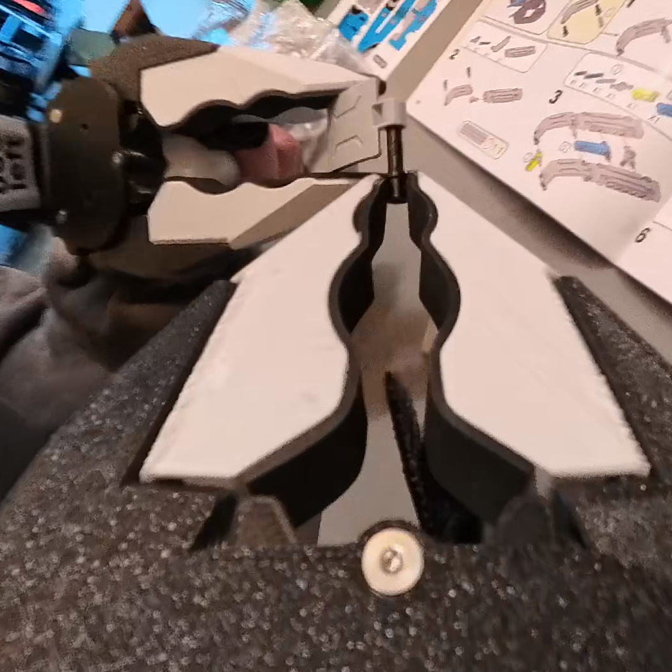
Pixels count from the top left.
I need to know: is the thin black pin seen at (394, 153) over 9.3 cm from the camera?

yep

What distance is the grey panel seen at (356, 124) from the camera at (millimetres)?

152 mm

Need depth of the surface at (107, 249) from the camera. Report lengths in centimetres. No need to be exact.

23 cm

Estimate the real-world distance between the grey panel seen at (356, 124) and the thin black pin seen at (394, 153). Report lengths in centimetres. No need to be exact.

2 cm

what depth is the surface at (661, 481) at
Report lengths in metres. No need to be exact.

0.06 m

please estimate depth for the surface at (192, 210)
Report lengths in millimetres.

198 mm

